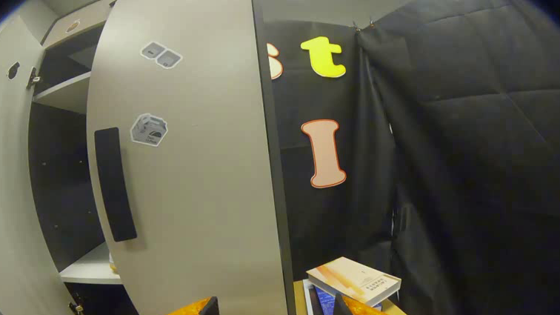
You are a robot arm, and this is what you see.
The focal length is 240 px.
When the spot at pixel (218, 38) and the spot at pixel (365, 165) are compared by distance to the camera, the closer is the spot at pixel (218, 38).
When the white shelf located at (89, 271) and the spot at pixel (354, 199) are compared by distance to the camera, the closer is the white shelf located at (89, 271).
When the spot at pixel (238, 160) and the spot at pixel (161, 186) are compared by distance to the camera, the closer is the spot at pixel (161, 186).
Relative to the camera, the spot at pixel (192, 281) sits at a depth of 0.287 m.
